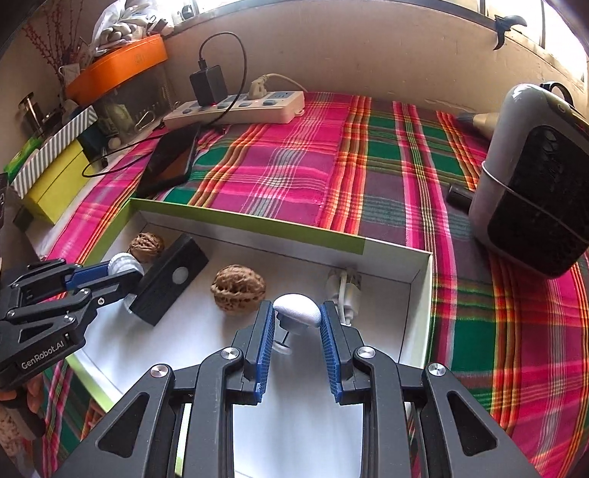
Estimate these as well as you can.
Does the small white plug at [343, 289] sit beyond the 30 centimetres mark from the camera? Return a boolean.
False

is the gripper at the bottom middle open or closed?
closed on an object

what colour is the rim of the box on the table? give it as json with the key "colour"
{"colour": "green"}

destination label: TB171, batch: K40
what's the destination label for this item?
the destination label is TB171.

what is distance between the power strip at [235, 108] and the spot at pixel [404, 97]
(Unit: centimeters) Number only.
29.8

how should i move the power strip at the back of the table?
gently, without tugging the cords

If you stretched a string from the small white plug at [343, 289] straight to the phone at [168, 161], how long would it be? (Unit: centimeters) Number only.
26.3

